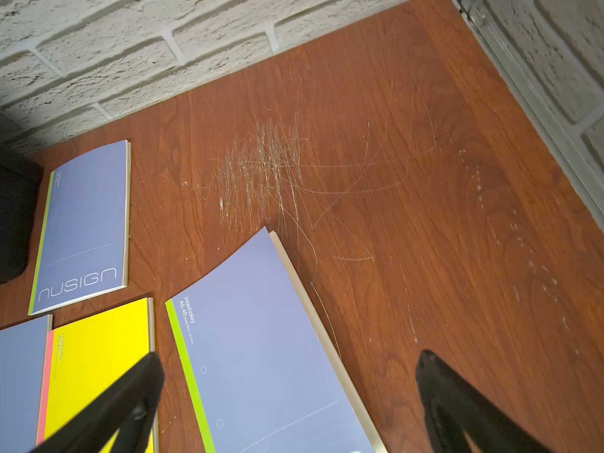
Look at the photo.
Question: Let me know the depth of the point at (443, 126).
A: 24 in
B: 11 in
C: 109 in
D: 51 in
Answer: B

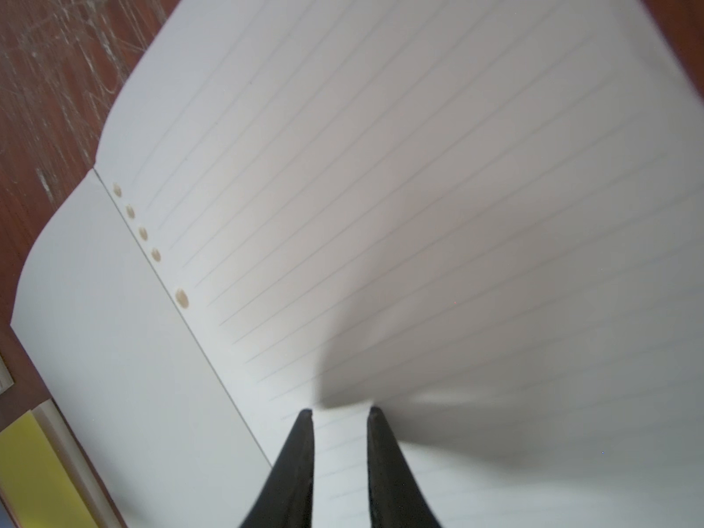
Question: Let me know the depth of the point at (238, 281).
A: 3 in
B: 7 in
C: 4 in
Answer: C

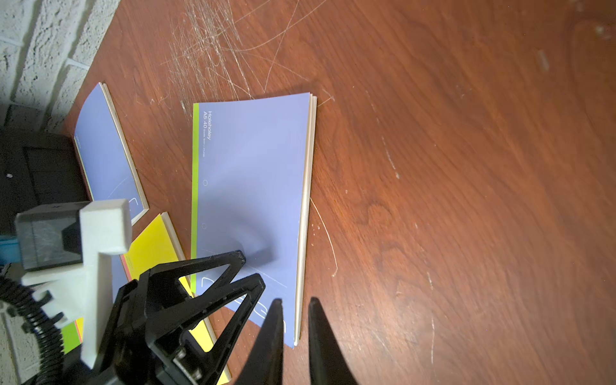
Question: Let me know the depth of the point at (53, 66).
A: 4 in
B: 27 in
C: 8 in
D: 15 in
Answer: D

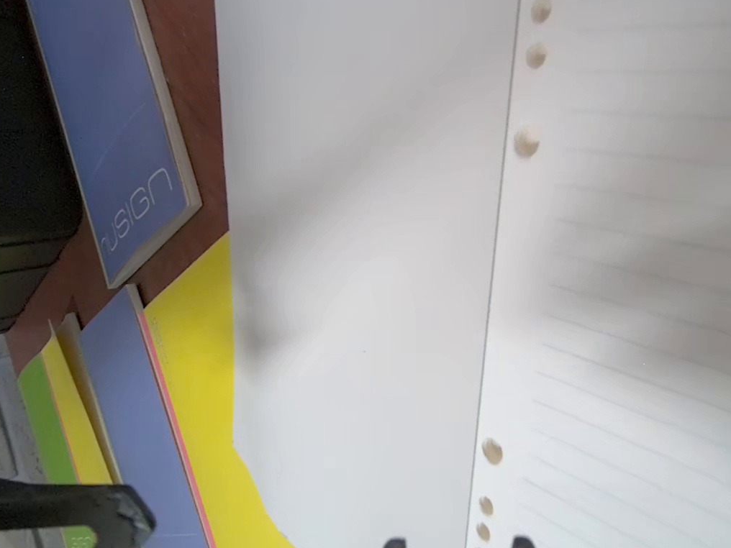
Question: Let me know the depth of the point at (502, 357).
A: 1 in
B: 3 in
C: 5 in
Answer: C

